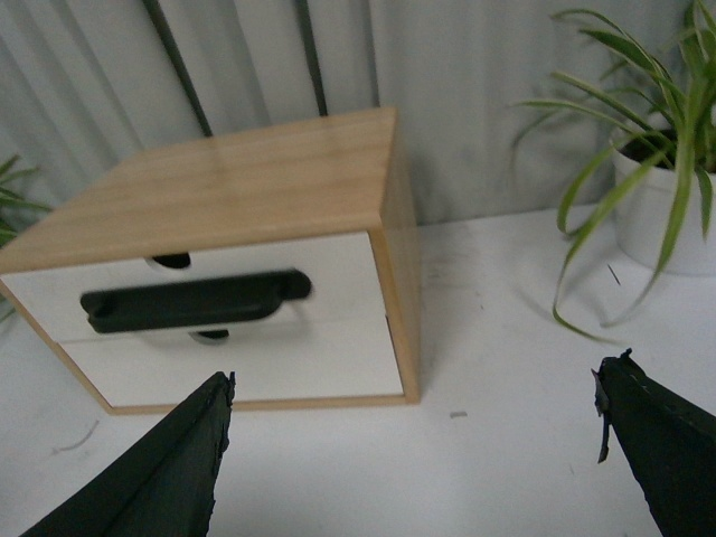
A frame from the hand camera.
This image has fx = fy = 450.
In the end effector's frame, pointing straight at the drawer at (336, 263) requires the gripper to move down.
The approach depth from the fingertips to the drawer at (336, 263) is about 19.8 cm.
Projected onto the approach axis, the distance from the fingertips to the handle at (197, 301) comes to 19.7 cm.
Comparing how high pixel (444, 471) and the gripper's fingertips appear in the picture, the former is lower.
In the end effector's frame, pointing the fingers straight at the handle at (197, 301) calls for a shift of 12.7 cm to the left and 11.2 cm down.
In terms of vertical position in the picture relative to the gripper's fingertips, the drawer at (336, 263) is further up.
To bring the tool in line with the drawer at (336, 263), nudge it left.
